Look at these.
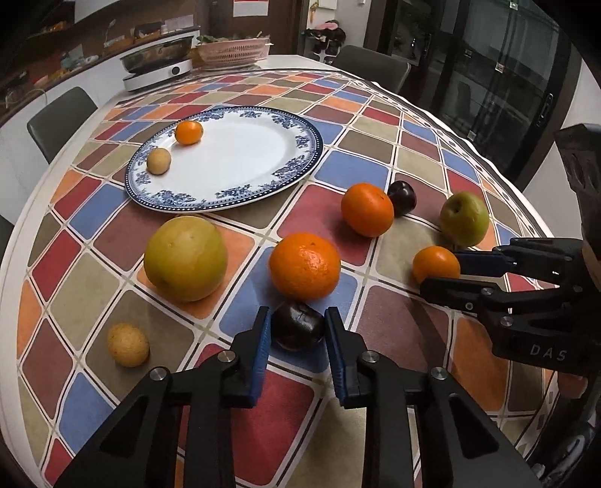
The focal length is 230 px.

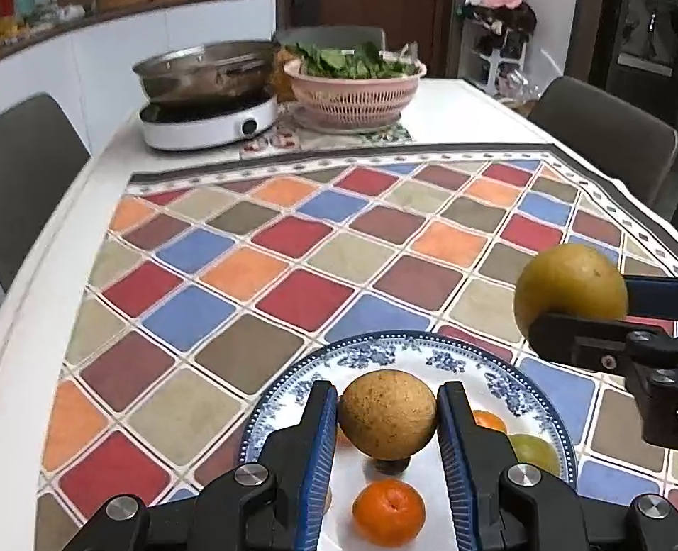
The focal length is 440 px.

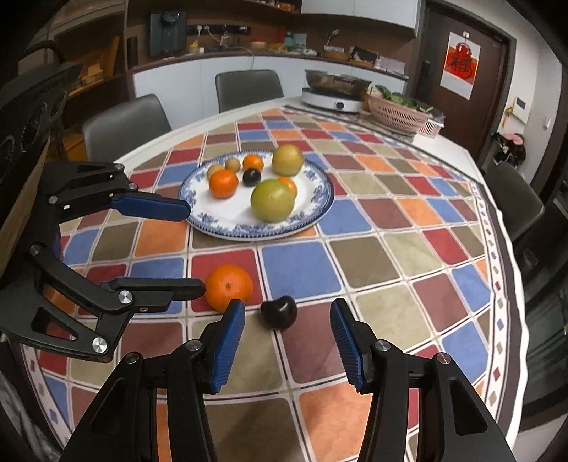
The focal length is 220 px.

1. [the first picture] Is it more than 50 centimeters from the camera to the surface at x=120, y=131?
Nope
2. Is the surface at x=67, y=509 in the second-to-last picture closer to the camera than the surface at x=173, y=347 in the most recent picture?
Nope
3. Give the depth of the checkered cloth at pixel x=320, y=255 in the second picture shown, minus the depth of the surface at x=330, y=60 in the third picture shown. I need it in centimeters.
-94.0
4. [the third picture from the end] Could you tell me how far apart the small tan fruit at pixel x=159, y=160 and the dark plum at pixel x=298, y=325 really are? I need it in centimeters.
20.2
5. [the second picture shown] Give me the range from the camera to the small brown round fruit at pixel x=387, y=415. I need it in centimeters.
10.7
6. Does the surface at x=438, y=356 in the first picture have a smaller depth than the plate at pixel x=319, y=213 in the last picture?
Yep
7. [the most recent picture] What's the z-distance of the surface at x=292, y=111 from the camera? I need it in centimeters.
63.6
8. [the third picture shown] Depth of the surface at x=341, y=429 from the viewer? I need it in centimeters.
12.0
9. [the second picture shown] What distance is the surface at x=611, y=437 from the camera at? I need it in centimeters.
26.2
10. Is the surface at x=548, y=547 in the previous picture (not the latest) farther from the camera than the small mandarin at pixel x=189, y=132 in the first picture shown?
Nope
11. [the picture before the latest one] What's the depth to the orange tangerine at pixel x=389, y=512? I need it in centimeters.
20.5
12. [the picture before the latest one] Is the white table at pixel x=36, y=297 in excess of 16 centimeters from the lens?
Yep
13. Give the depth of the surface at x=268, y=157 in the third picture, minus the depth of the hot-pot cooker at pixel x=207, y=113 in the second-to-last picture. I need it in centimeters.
-28.4
